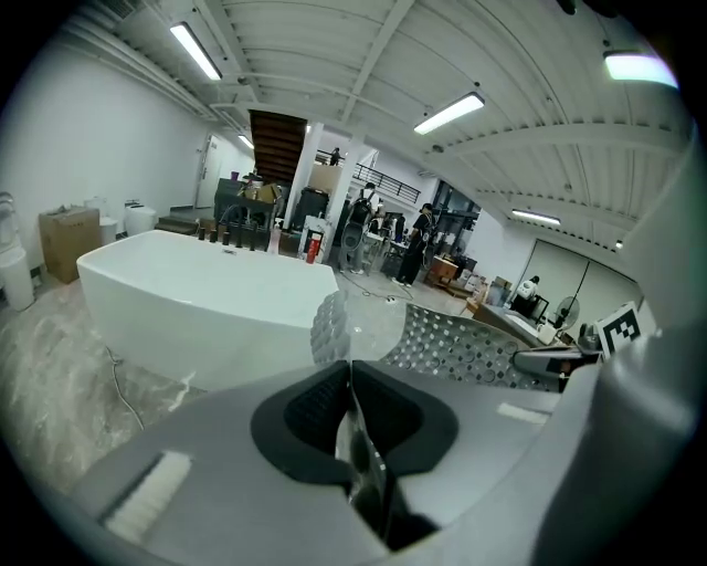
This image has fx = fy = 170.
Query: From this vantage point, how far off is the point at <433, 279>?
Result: Around 174.0 in.
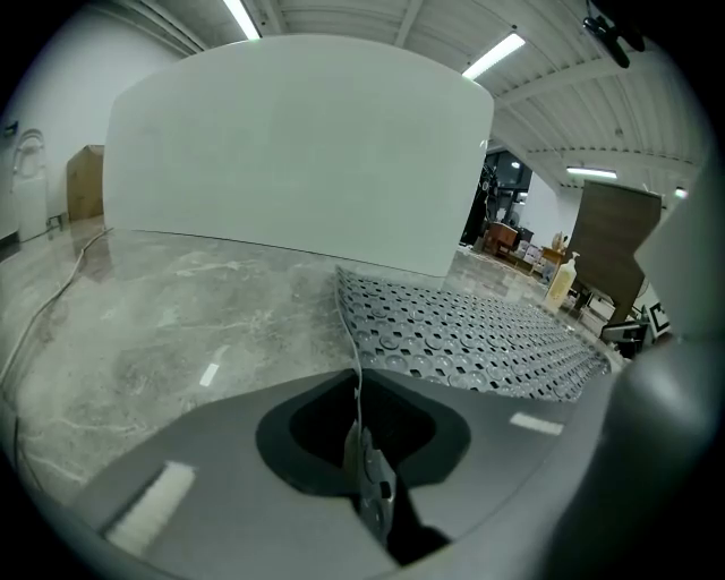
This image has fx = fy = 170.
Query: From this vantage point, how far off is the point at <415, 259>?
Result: Around 17.1 in.
